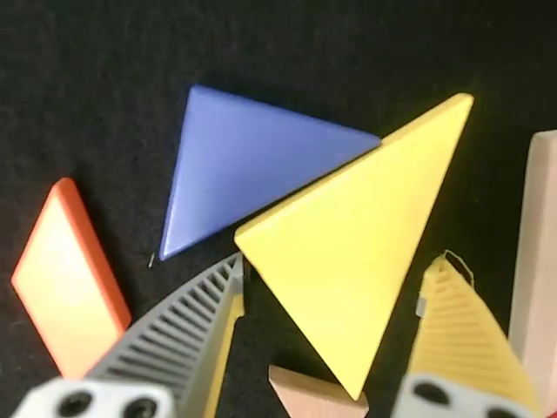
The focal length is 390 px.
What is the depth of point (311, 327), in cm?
12.2
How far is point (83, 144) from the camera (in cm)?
11.1
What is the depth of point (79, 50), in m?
0.103
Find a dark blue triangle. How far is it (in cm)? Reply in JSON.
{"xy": [236, 160], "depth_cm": 10.2}
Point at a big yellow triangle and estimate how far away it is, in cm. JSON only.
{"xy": [374, 219], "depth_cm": 11.0}
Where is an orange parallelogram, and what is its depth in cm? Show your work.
Location: (61, 279)
Edges: (21, 299), (108, 262)
Size in pixels = sqrt((108 - 21)**2 + (299 - 262)**2) = 95 px
Physical size ~ 2.8 cm
Distance = focal length * physical size / size in pixels = 390 * 2.8 / 95 = 11.5 cm
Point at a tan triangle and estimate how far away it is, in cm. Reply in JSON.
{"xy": [313, 403], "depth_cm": 13.0}
